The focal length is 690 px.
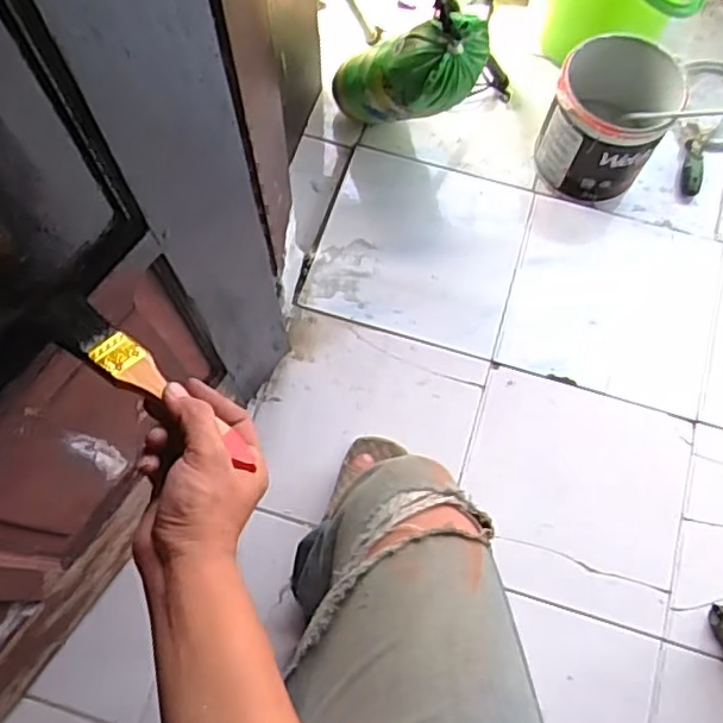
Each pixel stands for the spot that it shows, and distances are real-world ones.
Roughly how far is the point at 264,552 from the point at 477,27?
0.730 m

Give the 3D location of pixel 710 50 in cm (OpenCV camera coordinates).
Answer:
(72.9, -64.9, 145.0)

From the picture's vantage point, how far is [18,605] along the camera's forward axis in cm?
70.8

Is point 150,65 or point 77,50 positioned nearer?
point 77,50

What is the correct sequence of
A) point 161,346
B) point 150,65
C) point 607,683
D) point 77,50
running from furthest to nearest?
point 607,683 → point 161,346 → point 150,65 → point 77,50

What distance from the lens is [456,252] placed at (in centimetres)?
110.1

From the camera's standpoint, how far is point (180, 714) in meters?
0.335

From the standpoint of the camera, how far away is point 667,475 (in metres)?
0.959

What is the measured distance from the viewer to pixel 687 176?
120.2cm

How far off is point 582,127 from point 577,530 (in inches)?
22.94

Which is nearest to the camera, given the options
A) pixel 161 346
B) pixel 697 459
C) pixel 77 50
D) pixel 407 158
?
pixel 77 50

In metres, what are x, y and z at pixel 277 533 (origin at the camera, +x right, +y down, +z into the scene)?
(-0.111, 0.228, 0.922)

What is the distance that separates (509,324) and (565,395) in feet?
0.438

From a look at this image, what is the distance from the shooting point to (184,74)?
44.2 centimetres

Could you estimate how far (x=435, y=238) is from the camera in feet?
3.656

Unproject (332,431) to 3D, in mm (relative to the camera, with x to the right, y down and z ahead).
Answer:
(-41, 97, 966)

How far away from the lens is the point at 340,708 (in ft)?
1.304

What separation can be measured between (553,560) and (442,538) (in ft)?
1.719

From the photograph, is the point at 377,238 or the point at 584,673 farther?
the point at 377,238

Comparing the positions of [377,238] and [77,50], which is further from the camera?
[377,238]

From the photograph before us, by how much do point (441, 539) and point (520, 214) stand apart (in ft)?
2.630

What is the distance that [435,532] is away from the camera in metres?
0.447

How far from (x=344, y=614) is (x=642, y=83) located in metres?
1.030
